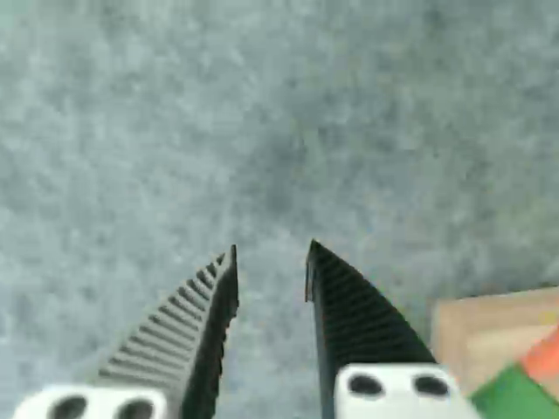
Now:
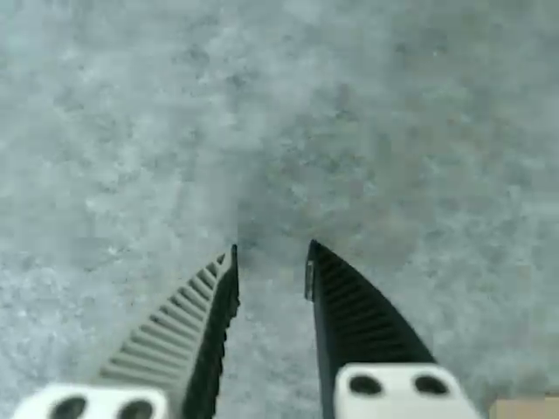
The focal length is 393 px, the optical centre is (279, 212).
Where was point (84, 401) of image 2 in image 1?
on the gripper
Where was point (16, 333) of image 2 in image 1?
out of view
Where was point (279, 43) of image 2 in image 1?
out of view
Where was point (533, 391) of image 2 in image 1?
[478, 292]
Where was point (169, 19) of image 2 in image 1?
out of view
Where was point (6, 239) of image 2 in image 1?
out of view
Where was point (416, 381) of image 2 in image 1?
on the gripper
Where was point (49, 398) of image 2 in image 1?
on the gripper
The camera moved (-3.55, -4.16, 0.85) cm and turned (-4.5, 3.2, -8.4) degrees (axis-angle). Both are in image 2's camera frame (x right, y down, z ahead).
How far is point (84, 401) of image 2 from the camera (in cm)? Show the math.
Same point in image 1: it moves with the camera, so can't triangulate
Depth by eye ≈ 7.0 cm
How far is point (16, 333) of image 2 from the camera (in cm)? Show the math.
Same point in image 1: out of view, so can't triangulate
Depth by eye ≈ 13.9 cm
